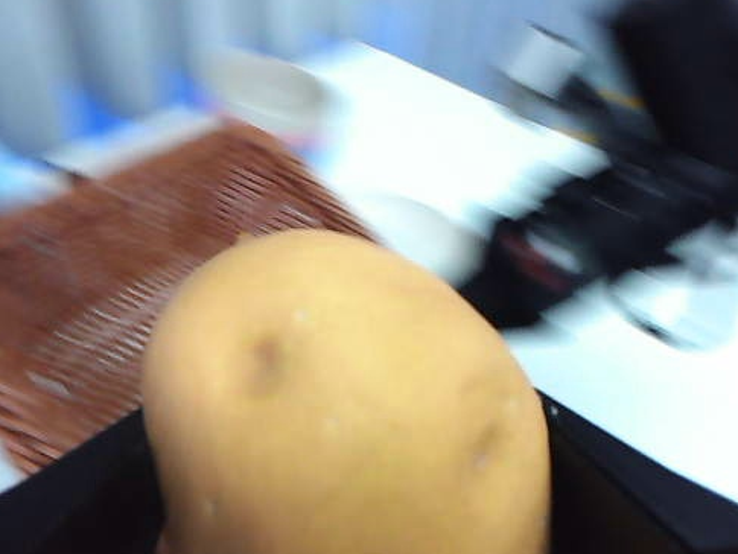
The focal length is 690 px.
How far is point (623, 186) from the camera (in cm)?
31.1
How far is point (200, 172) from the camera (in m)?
0.397
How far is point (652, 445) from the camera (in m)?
0.586
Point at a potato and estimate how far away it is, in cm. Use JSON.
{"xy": [347, 442], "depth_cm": 8.3}
